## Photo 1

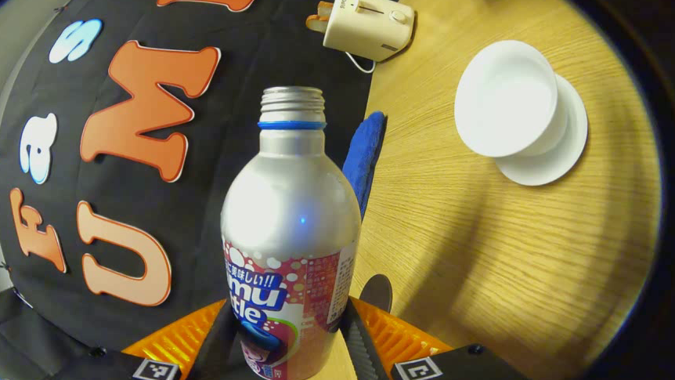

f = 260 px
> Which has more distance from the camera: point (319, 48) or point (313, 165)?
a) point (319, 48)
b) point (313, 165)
a
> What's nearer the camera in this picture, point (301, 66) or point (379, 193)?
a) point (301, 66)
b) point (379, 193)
b
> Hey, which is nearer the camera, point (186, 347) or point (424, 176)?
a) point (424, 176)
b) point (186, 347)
b
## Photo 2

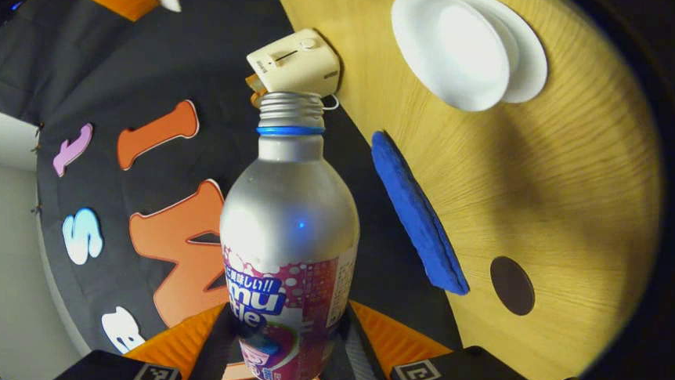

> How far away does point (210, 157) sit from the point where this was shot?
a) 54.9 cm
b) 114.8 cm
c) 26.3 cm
a
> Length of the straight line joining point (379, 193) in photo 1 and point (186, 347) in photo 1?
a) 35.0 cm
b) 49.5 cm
a
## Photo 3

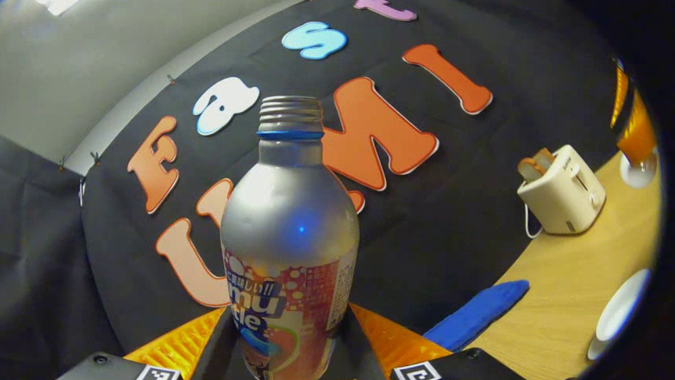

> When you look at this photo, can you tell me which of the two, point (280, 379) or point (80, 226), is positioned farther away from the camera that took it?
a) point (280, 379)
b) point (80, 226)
b
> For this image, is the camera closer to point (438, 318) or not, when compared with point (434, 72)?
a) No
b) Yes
b
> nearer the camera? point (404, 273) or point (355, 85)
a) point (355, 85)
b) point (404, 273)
b
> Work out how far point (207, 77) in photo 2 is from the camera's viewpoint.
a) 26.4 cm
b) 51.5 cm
b
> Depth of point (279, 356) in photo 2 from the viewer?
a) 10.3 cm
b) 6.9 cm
a
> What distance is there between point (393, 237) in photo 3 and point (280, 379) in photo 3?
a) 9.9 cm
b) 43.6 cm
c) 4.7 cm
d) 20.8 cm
b
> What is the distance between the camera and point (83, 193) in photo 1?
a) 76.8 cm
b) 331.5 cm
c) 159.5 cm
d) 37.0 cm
d
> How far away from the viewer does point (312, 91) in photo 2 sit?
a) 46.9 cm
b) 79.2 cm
a
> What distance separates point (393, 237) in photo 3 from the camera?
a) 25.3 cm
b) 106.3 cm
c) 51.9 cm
c
